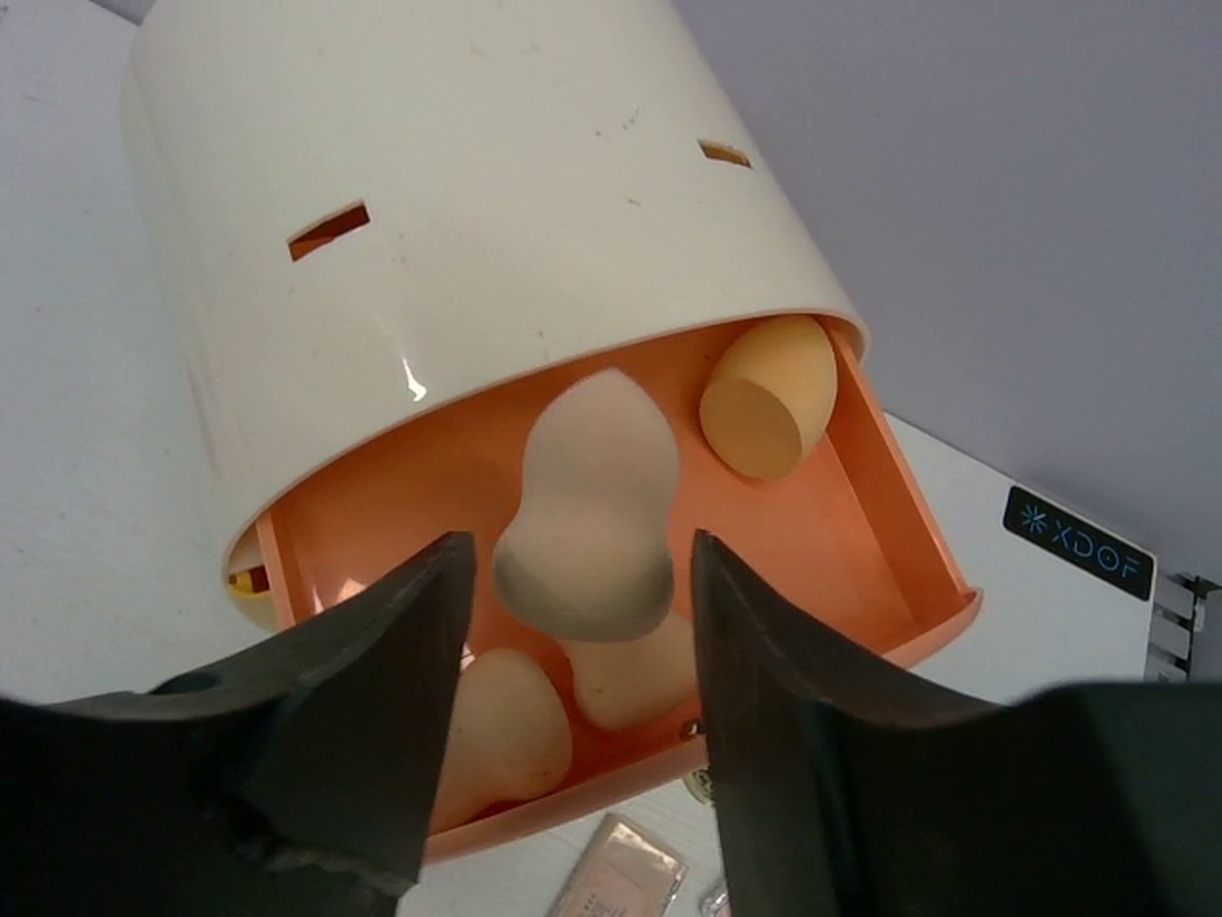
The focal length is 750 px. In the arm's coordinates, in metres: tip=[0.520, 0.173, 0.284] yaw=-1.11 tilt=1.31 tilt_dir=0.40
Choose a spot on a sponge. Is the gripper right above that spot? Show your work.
Sponge: pixel (589, 503)
Where the gripper would land: (579, 553)
Error right in the image ≈ 0.001 m
Error up in the image ≈ 0.009 m
Image right, in the arm's axes = (cos(yaw), sin(yaw)) = (cos(-1.11), sin(-1.11)) = (0.445, -0.896)
Image up, in the arm's axes = (-sin(yaw), cos(yaw)) = (0.896, 0.445)
Move = error right * image right + error up * image up = 0.001 * (0.445, -0.896) + 0.009 * (0.896, 0.445) = (0.009, 0.003) m
New position = tip + move = (0.520, 0.173) + (0.009, 0.003) = (0.529, 0.176) m
Length of the move = sqrt(0.009^2 + 0.003^2) = 0.009 m
Lined up (within 0.02 m)? 0.009 < 0.02, so yes
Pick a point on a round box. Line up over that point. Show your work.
Round box: pixel (478, 190)
Where the gripper would land: (579, 553)
Error right in the image ≈ -0.027 m
Error up in the image ≈ 0.092 m
Image right, in the arm's axes = (cos(yaw), sin(yaw)) = (cos(-1.11), sin(-1.11)) = (0.445, -0.896)
Image up, in the arm's axes = (-sin(yaw), cos(yaw)) = (0.896, 0.445)
Move = error right * image right + error up * image up = -0.027 * (0.445, -0.896) + 0.092 * (0.896, 0.445) = (0.070, 0.065) m
New position = tip + move = (0.520, 0.173) + (0.070, 0.065) = (0.590, 0.238) m
Length of the move = sqrt(0.070^2 + 0.065^2) = 0.096 m
Lined up to begin with (within 0.02 m)? 0.096 >= 0.02, so no
